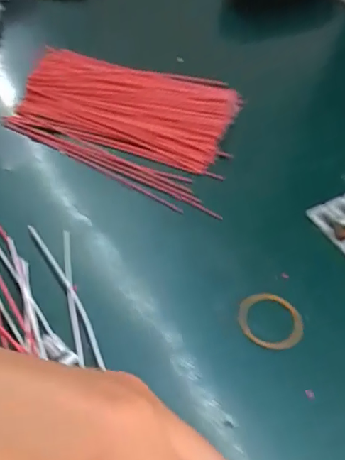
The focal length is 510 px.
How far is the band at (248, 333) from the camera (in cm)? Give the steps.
Edges: (237, 320), (302, 320)
Actual span ≈ 3.4 cm
Span in the image = 302 - 237 = 65 px
Depth = focal length · actual span / span in the image = 510 · 3.4 / 65 = 26.7 cm
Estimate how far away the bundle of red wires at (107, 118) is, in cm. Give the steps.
Edges: (14, 111), (227, 155)
Actual span ≈ 15.4 cm
Span in the image = √((227 - 14)² + (155 - 111)²) = 217 px
Depth = focal length · actual span / span in the image = 510 · 15.4 / 217 = 36.2 cm
